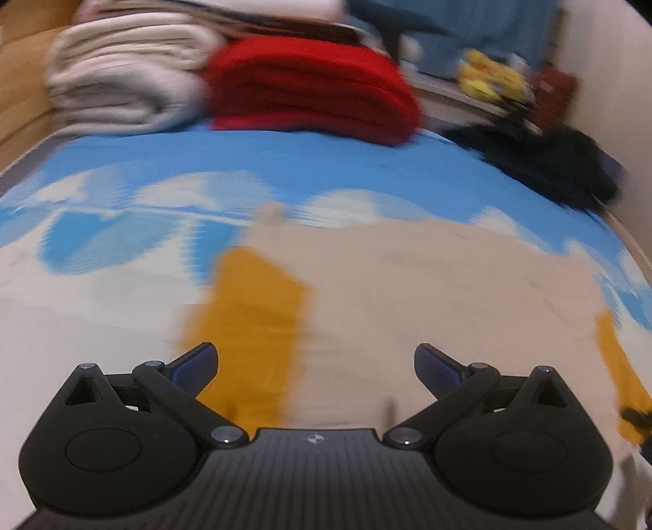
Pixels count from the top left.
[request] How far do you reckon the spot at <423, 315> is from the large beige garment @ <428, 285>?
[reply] Roughly 5.1cm.
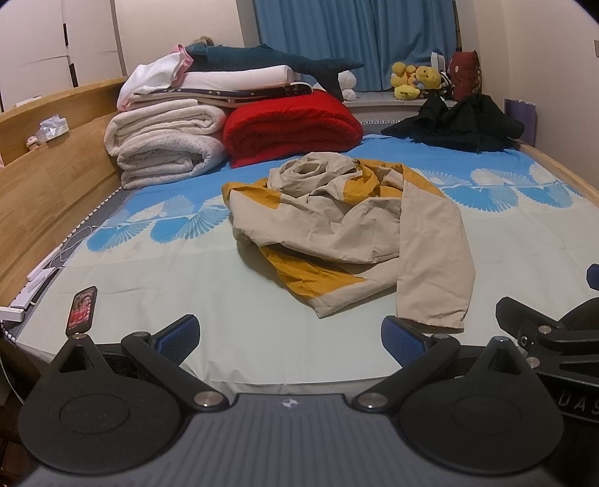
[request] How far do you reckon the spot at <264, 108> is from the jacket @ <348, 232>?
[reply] Roughly 76.9cm.
